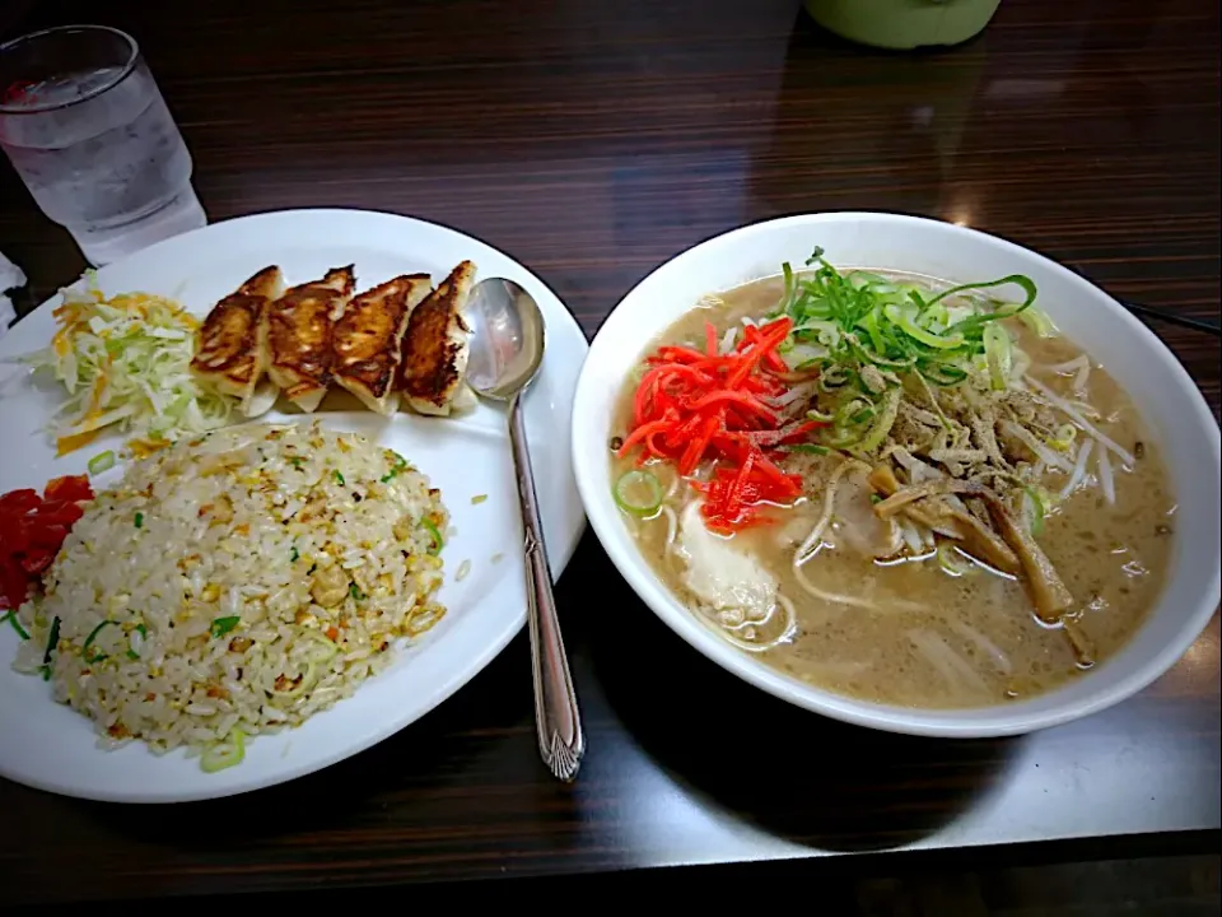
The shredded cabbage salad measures eight centimetres across.
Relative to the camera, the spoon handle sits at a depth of forty-one centimetres.
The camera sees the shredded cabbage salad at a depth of fifty-one centimetres.
